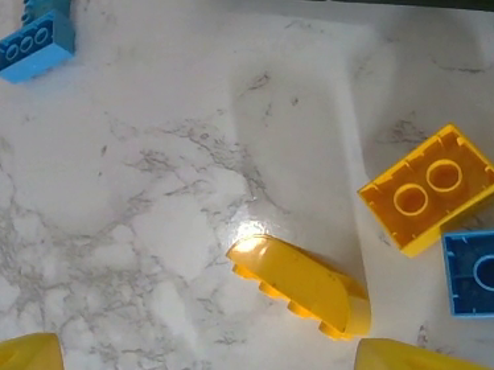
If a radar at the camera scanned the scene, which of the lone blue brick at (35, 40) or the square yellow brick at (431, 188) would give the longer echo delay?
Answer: the lone blue brick
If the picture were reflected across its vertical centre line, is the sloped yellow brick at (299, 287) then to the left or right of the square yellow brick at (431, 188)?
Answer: right
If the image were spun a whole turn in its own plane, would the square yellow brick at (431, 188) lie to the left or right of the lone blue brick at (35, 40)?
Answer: right
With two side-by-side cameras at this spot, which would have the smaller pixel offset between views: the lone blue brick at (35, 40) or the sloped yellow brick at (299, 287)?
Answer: the lone blue brick
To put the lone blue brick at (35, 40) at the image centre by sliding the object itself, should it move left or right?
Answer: right
